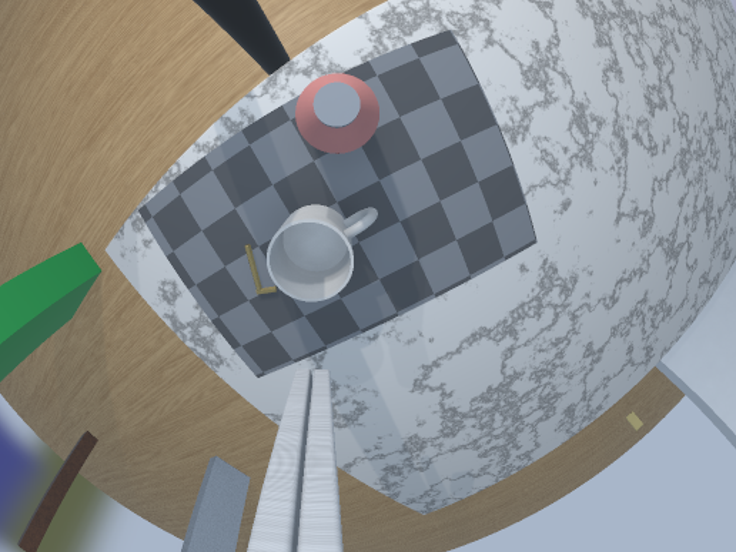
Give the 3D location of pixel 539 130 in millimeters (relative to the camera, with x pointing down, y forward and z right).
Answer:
(-183, 323, 223)

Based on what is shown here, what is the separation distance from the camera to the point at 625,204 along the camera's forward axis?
37.2cm

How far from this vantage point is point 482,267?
388mm

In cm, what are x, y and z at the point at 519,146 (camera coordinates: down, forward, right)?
(-15.9, 33.0, 19.2)

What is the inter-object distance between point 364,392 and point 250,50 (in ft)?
2.508

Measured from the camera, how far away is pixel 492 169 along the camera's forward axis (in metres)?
0.339

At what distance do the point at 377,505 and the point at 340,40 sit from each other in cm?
286.6

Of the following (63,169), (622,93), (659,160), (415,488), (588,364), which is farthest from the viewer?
(63,169)

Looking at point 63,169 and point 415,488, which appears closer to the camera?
point 415,488

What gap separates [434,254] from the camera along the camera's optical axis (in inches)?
14.78

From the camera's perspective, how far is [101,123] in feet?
2.930

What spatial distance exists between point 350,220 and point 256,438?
1833 millimetres

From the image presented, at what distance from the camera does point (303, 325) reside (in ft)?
1.309

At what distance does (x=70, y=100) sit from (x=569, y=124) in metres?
1.879

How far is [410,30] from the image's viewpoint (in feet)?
0.882

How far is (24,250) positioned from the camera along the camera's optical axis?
40.89 inches

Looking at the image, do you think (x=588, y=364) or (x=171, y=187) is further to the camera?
(x=588, y=364)
